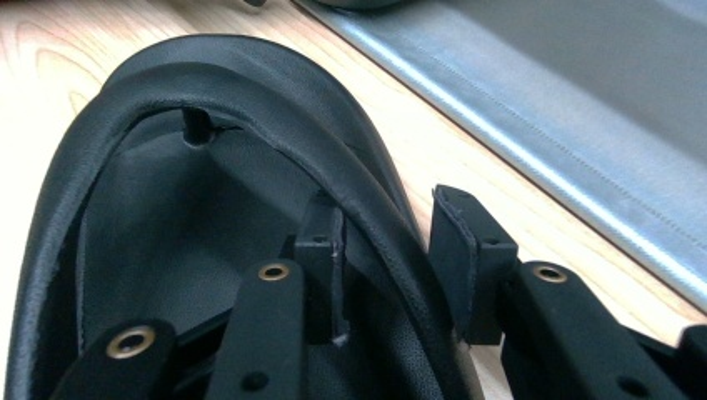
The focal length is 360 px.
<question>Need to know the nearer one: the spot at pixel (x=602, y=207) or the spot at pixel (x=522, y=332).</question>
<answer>The spot at pixel (x=522, y=332)</answer>
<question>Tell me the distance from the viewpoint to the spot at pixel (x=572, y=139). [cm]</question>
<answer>Approx. 18.4 cm</answer>
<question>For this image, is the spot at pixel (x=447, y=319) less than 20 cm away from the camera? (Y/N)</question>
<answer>Y</answer>
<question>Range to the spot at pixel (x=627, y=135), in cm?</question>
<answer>Approx. 19.0 cm</answer>
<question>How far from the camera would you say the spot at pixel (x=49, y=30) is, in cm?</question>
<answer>Approx. 19.2 cm</answer>
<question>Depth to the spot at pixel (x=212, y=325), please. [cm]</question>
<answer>Approx. 6.4 cm</answer>
